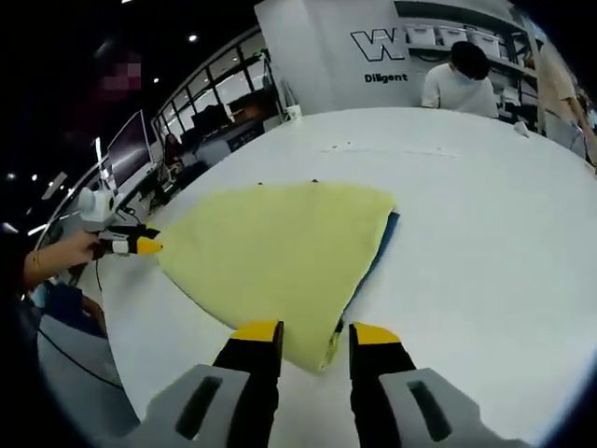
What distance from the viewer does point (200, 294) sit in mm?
195

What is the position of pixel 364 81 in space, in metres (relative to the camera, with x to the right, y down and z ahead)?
(0.680, -1.870, 1.836)

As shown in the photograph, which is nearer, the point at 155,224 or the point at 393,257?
the point at 393,257

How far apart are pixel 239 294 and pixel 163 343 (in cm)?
12.2

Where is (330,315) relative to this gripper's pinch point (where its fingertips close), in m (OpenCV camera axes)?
(0.005, 0.009, 0.016)

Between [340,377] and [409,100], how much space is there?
2643 millimetres

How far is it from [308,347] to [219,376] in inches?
3.61

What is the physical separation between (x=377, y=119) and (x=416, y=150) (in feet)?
1.093

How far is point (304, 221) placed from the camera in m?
0.238

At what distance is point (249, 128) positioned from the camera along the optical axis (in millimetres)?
2009

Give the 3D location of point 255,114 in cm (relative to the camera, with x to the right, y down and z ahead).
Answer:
(-66.8, -146.9, 205.5)

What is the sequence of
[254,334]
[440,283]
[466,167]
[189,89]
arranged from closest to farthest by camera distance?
[254,334] → [440,283] → [466,167] → [189,89]

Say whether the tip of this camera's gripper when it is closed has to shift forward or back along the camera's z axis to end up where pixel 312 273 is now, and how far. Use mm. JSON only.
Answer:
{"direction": "forward", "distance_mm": 52}

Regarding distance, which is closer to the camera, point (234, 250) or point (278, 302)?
point (278, 302)

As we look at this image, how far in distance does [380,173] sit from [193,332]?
0.332 metres

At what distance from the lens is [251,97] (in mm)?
2653

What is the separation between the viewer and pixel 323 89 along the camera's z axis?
1.975 meters

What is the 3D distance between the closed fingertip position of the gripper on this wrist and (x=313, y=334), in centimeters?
2.4

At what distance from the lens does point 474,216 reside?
17.2 centimetres

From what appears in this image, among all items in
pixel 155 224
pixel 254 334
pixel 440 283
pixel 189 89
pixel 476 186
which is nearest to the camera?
pixel 254 334

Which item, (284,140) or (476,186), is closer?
(476,186)

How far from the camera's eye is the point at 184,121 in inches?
153.12

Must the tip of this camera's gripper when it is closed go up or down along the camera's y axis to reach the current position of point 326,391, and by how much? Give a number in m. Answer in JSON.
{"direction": "down", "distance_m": 0.053}

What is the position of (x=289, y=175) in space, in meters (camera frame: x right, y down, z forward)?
(-0.037, -0.112, 0.366)

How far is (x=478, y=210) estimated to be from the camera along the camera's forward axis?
17.6 centimetres

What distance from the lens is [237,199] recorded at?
13.45 inches

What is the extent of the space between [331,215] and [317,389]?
18.2 cm
